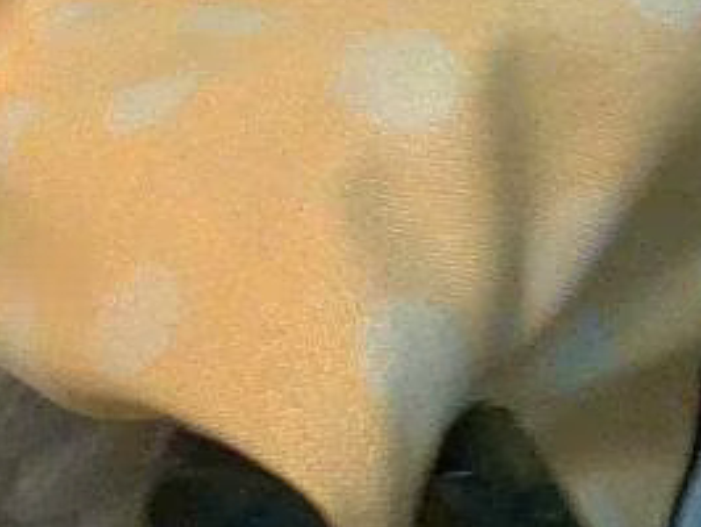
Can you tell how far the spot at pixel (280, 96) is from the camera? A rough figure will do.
0.09 metres
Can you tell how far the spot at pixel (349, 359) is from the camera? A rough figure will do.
0.07 metres
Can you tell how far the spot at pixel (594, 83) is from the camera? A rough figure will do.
0.09 metres
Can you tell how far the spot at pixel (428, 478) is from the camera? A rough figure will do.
0.07 metres
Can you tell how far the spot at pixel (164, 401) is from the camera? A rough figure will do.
0.08 metres
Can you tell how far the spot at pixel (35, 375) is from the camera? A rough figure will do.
0.09 metres
